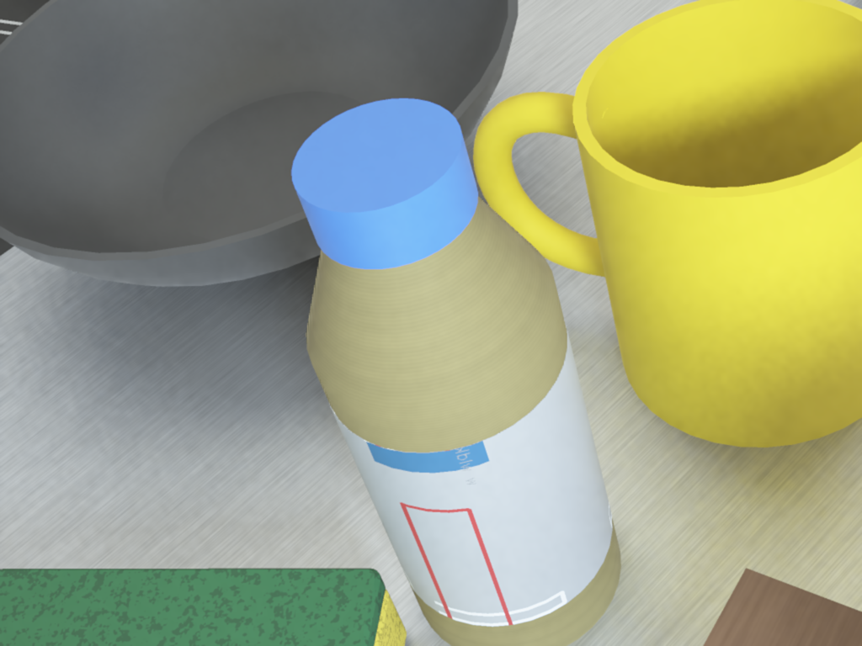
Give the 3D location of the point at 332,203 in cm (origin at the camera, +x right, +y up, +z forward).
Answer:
(-1.6, 2.0, 22.3)

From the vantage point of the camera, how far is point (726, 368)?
307 millimetres

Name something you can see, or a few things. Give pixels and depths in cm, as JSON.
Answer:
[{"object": "mug", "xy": [716, 262], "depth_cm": 28.3}, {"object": "bowl", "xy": [209, 121], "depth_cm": 47.1}]

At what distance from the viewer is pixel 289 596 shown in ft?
0.967

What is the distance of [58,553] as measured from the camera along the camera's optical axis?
1.162 feet

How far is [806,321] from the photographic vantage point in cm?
29.4

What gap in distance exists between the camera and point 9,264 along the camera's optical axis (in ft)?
1.470

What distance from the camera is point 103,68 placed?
18.65 inches

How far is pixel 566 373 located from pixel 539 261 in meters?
0.023

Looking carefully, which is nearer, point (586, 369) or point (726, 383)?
point (726, 383)

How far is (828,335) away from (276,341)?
162 millimetres

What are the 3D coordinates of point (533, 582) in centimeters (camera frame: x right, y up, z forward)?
(2.1, -5.4, 28.0)

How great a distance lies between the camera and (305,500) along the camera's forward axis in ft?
1.138

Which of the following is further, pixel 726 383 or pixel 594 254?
pixel 594 254

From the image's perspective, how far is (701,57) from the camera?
32.6 centimetres

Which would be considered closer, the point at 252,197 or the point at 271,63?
the point at 252,197

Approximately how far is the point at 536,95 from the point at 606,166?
0.149 ft

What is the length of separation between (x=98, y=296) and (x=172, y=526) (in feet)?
0.338
